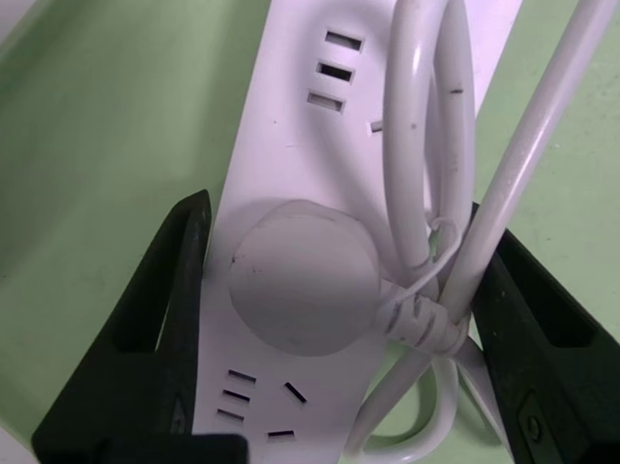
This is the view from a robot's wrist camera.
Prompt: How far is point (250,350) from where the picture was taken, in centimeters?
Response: 12.3 centimeters

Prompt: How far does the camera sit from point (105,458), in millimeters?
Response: 65 millimeters

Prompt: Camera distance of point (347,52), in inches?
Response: 4.0 inches

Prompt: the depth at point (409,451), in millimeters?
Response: 152 millimeters

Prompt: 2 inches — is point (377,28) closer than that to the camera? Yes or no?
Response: No

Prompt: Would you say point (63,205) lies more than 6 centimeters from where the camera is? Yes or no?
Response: Yes

